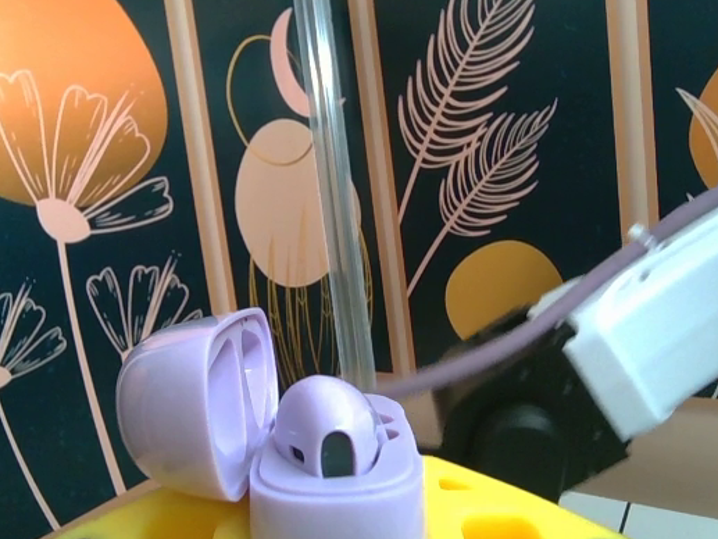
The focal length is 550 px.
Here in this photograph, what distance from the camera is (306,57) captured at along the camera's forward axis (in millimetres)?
855

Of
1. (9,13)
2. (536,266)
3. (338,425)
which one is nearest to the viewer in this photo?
(338,425)

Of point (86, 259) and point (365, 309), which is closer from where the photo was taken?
point (86, 259)

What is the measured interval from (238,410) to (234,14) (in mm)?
779

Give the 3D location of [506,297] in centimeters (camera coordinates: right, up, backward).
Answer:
(20.7, -4.1, -78.3)

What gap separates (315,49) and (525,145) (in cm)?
35.8

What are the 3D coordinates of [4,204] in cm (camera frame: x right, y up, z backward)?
(-32.6, 6.0, -49.0)

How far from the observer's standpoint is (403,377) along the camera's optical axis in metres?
0.895

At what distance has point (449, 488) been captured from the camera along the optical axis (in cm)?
7.8

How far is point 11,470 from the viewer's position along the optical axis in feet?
1.585

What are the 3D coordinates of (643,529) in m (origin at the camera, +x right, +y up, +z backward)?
(0.310, -0.284, -0.600)

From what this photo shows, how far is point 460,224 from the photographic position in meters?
0.801

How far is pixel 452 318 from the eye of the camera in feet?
2.738

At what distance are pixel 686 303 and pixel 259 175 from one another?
63.4 centimetres

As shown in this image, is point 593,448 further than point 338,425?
Yes

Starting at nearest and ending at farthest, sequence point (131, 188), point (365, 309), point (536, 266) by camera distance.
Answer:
1. point (131, 188)
2. point (536, 266)
3. point (365, 309)

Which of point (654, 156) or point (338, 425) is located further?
point (654, 156)

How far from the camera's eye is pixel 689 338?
21.5 centimetres

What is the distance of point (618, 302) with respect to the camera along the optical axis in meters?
0.221

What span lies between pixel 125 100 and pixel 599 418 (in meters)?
0.575

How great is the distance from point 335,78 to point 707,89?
496 mm

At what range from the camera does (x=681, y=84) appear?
629 mm

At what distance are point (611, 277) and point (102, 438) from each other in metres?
0.523
